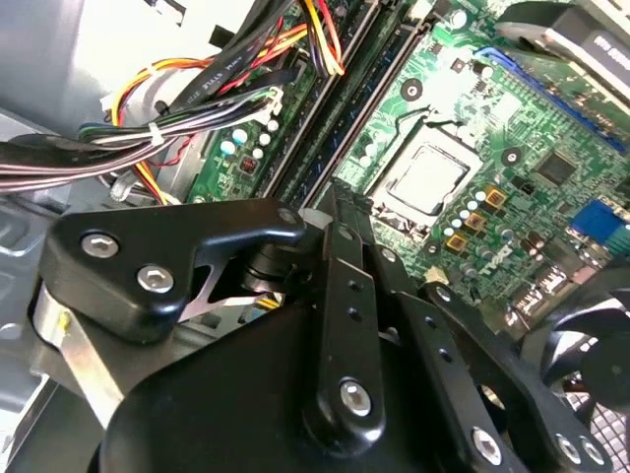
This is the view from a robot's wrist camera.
[request] which of the spot at pixel <145, 24> and the spot at pixel <147, 330> does the camera see from farther away
Answer in a sentence.
[reply] Looking at the spot at pixel <145, 24> and the spot at pixel <147, 330>, the one further back is the spot at pixel <145, 24>.
[request] From the camera's point of view, is the spot at pixel <555, 314> or the spot at pixel <247, 101> farther away? Answer in a sentence.
[reply] Seen from the camera, of the spot at pixel <247, 101> and the spot at pixel <555, 314> the further one is the spot at pixel <555, 314>.
[request] Is the spot at pixel <339, 276> less than 0.06 meters away from where the picture was taken?
[reply] No
[request] Which is further off, the spot at pixel <118, 44> or the spot at pixel <547, 37>? Answer in a sentence.
[reply] Measured from the camera, the farther of the spot at pixel <118, 44> and the spot at pixel <547, 37> is the spot at pixel <118, 44>.
[request] Now find how far the spot at pixel <118, 44> is from the spot at pixel <547, 37>. [meters] Answer in a sentence.
[reply] The spot at pixel <547, 37> and the spot at pixel <118, 44> sit about 0.208 meters from each other.
[request] Tell me how far it is between the spot at pixel <247, 101> and the spot at pixel <555, 314>. [meters] Answer in a sentence.
[reply] Going straight from the spot at pixel <247, 101> to the spot at pixel <555, 314> covers 0.208 meters.
